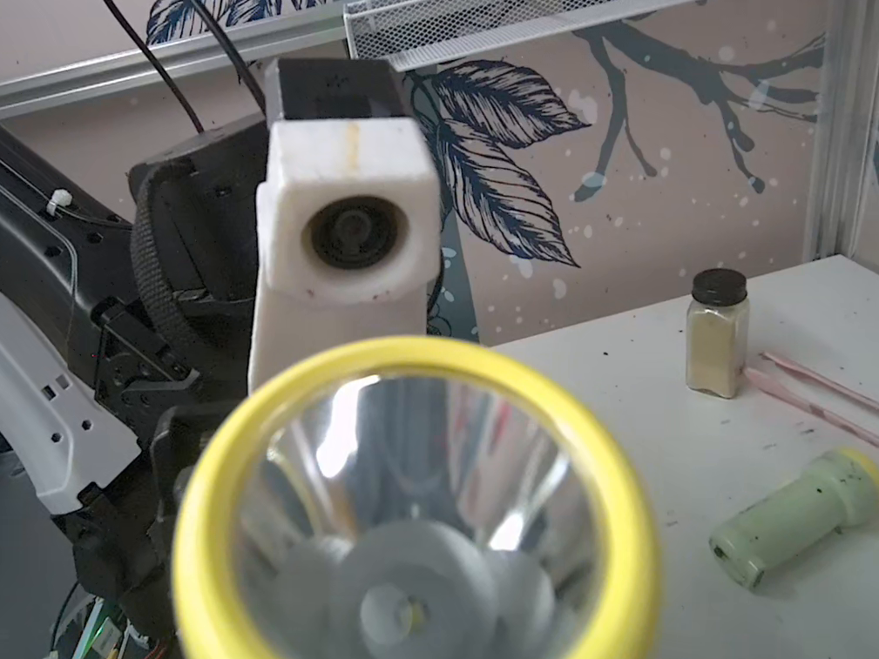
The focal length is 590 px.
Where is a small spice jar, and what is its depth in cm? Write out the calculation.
Location: (718, 314)
Endpoints: (713, 394), (719, 268)
Size in the image = sqrt((719 - 713)**2 + (394 - 268)**2) = 126 px
True size ~ 11.1 cm
Distance from the camera = focal length * true size / size in the image = 590 * 11.1 / 126 = 52.0 cm
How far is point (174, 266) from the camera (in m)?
0.22
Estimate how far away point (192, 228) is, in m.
0.20
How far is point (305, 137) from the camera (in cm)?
11.2
